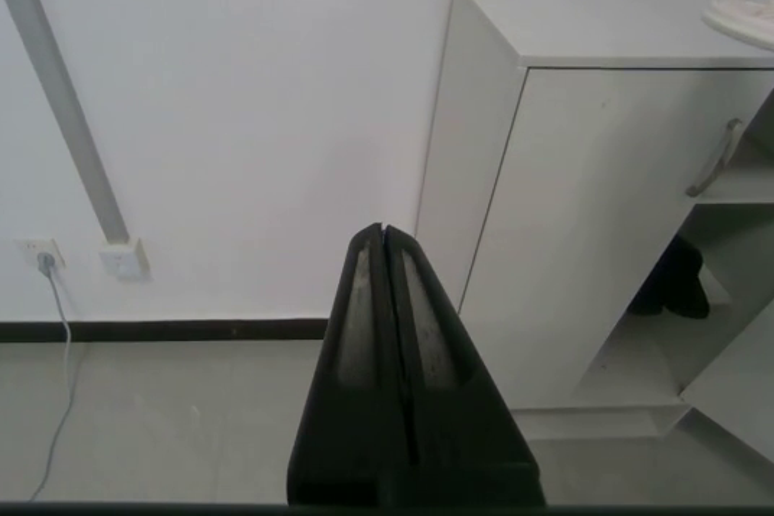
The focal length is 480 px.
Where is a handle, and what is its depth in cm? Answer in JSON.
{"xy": [724, 153], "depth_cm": 44.0}
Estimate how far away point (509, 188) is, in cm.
45.4
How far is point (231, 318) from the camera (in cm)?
98.1
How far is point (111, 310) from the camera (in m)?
0.954
